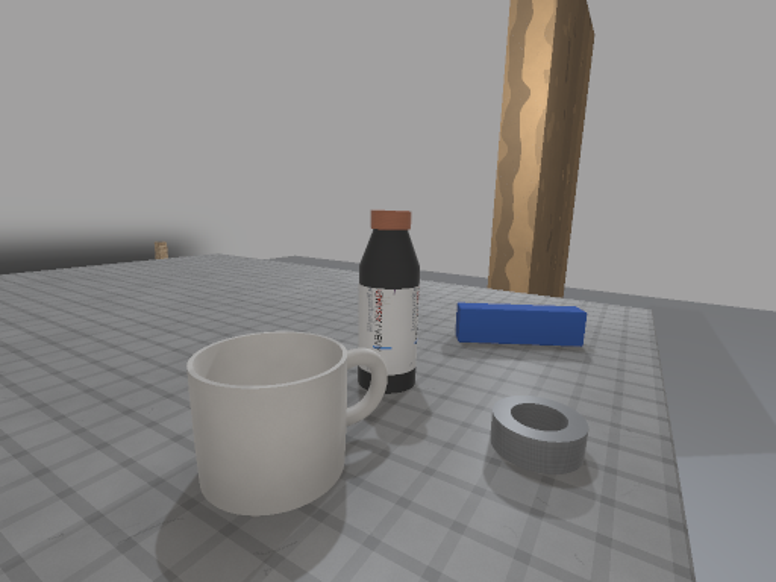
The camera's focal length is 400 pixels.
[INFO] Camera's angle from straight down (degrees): 78
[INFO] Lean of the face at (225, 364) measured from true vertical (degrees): 0
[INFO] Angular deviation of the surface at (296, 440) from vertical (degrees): 1
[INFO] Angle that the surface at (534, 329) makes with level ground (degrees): 90
